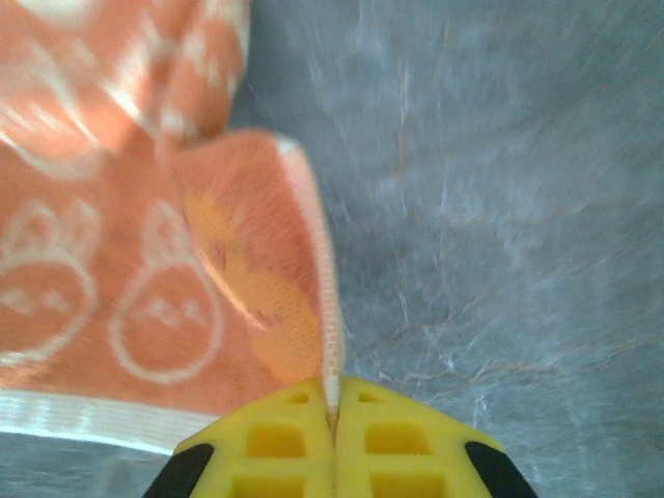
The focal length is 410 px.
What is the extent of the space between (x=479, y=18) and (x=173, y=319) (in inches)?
6.16

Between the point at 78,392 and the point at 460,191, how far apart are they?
0.16 meters

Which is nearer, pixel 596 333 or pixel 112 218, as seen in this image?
pixel 596 333

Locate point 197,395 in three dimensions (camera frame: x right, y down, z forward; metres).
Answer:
(-0.047, 0.051, 0.136)

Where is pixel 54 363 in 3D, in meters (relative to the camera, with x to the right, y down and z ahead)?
(-0.103, 0.043, 0.147)

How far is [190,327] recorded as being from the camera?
14.5cm

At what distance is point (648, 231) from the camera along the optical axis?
0.14m

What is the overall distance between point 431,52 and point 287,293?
0.336 feet

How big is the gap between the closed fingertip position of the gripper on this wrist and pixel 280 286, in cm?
3.8

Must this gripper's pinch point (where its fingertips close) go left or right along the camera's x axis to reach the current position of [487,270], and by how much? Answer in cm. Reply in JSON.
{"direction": "right", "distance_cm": 5.5}

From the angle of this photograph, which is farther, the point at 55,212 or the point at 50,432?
the point at 55,212

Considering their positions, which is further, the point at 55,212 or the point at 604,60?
the point at 55,212

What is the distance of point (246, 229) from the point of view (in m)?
0.12

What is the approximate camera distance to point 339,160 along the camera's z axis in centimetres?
15.5

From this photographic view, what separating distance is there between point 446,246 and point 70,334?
0.475 feet

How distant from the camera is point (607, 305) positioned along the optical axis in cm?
14.2

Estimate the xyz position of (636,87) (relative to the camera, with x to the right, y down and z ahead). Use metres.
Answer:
(0.103, -0.054, 0.138)

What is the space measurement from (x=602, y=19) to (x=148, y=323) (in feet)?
0.64

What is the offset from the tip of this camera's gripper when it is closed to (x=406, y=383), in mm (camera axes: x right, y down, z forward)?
(26, 17, 60)

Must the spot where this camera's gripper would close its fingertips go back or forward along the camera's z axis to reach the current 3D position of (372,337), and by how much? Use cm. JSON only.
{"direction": "forward", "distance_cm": 6.2}

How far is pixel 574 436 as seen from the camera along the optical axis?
14.5 cm

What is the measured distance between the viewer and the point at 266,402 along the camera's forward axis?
0.257ft

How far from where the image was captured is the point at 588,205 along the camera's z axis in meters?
0.14

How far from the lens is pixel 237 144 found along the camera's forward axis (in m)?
0.12

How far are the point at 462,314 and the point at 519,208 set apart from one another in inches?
1.73
